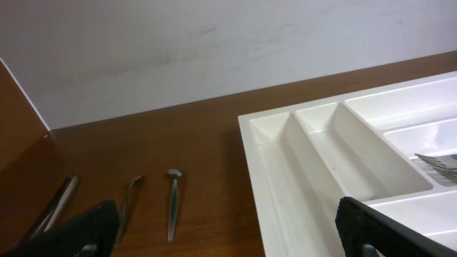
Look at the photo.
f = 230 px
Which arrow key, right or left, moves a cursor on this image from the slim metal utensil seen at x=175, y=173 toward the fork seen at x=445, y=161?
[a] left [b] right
[b] right
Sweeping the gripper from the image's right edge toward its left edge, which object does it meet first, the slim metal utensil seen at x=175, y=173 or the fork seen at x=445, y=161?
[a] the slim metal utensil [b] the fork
[b] the fork
